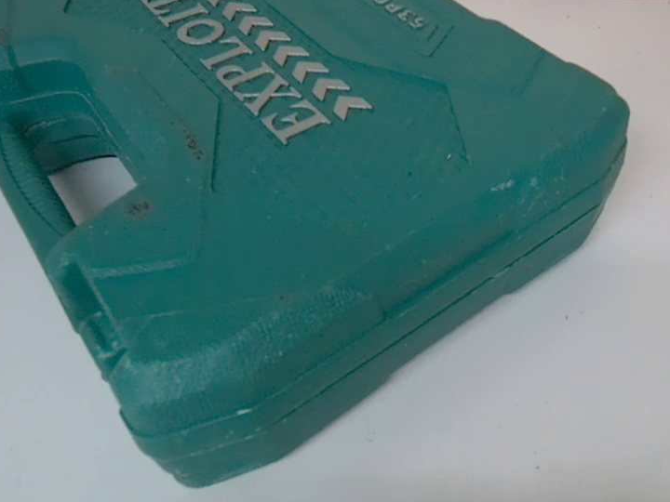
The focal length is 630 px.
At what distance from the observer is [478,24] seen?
0.257m

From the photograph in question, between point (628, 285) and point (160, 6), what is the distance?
21.8 cm

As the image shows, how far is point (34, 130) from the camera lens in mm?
269

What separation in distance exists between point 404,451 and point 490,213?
0.075 meters

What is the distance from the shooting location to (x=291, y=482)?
19.1cm

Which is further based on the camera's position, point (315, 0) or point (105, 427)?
point (315, 0)

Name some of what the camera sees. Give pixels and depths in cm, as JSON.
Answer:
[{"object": "green tool case", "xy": [284, 184], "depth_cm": 20.1}]

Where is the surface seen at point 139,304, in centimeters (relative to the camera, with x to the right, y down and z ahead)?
(-4.9, 1.4, 17.3)

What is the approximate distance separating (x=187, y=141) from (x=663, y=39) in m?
0.293

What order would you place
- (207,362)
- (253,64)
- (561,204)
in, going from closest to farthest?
1. (207,362)
2. (561,204)
3. (253,64)

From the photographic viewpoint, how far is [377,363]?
0.191 metres

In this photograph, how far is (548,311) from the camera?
8.79 inches

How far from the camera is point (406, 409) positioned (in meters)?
0.203

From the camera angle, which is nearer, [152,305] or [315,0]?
[152,305]

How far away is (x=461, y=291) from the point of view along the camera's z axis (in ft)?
0.642

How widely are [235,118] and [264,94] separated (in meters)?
0.016

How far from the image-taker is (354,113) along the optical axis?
0.223m

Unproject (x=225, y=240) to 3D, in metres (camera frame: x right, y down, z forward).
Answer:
(-0.029, -0.002, 0.187)
